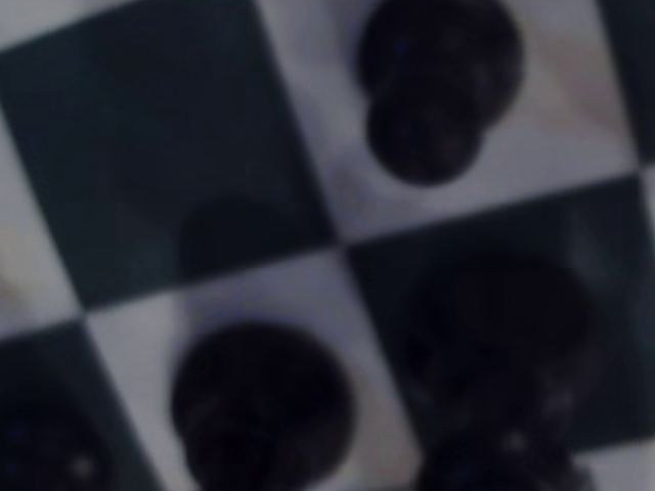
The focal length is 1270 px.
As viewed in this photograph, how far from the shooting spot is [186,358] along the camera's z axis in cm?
16.4

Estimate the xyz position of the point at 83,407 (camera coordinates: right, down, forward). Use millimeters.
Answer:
(-35, 22, 171)

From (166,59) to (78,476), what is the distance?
0.059m

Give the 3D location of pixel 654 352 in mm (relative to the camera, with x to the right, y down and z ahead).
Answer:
(41, 14, 155)

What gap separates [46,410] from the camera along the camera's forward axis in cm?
17.0

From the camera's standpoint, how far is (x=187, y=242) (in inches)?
6.21

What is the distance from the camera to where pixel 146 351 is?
0.165 metres

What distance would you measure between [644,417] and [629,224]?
1.09 inches

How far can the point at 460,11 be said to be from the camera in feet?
0.443

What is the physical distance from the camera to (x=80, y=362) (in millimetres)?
168

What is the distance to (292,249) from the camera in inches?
6.14

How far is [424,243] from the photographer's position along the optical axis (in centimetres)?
15.3

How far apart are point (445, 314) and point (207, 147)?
0.035 meters

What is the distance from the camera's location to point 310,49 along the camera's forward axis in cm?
14.5

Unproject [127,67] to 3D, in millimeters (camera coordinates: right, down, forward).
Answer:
(-25, -21, 149)
